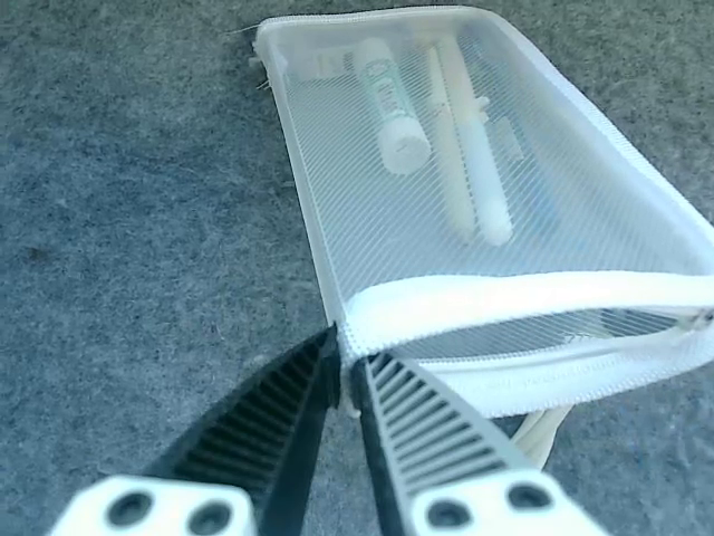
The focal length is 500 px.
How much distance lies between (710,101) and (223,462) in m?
0.301

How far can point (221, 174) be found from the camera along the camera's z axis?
0.870ft

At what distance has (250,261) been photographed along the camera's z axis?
10.14 inches

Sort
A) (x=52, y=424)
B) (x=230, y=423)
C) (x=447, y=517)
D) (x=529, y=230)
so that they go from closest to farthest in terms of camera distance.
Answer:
(x=447, y=517), (x=230, y=423), (x=529, y=230), (x=52, y=424)

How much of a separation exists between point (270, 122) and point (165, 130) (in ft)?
0.184

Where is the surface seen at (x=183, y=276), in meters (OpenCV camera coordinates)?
(-0.088, 0.004, 0.257)

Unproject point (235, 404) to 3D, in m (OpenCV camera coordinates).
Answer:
(-0.024, 0.028, 0.102)

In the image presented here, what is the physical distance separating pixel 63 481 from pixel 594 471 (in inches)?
9.96

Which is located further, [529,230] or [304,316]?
[304,316]

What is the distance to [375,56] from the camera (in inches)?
10.26

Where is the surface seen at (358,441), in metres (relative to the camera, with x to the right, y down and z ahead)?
(0.001, 0.083, 0.242)

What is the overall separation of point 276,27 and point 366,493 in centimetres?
23.1

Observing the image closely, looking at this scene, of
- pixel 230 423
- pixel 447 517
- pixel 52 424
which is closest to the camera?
pixel 447 517

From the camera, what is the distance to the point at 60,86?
0.904 feet

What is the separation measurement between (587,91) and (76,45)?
0.278m

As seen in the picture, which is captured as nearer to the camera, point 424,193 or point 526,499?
point 526,499

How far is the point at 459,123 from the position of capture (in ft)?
0.798

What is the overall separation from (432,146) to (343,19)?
0.265 ft

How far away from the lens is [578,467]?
0.779 ft

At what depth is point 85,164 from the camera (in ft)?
0.881

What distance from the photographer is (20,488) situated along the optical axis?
0.798ft

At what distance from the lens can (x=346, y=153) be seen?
245mm

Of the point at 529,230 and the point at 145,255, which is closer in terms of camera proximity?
the point at 529,230
